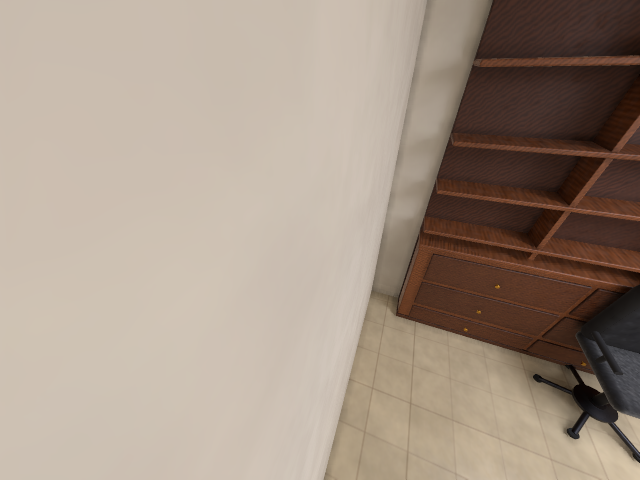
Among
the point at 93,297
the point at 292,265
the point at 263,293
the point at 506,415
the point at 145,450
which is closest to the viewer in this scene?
the point at 93,297

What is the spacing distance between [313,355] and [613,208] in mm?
1887

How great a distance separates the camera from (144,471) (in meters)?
0.097

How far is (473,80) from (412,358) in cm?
210.5

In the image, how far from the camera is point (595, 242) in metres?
1.485

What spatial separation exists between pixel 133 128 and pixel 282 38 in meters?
0.102

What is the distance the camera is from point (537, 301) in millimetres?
1667

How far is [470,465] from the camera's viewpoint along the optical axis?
4.907 ft

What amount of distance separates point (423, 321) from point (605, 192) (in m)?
1.581

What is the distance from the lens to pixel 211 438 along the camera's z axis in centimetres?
14.0

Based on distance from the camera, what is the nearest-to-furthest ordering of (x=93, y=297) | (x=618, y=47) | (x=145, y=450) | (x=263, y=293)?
(x=93, y=297) → (x=145, y=450) → (x=263, y=293) → (x=618, y=47)

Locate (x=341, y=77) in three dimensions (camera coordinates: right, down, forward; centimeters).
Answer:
(2.1, -16.0, 22.1)

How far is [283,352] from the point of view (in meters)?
0.230

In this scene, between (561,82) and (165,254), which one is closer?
(165,254)

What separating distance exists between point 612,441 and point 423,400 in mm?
1251

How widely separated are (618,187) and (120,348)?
7.116 feet

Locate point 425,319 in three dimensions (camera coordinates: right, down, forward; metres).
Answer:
(1.042, 0.785, 2.220)

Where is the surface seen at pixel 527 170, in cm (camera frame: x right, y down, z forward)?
(128.0, -42.9, 138.6)

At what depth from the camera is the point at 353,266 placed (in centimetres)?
61.5

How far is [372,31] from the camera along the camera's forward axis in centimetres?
29.3

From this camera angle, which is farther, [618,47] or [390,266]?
[390,266]

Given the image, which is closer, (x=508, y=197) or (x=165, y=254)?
(x=165, y=254)

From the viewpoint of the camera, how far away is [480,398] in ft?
5.857
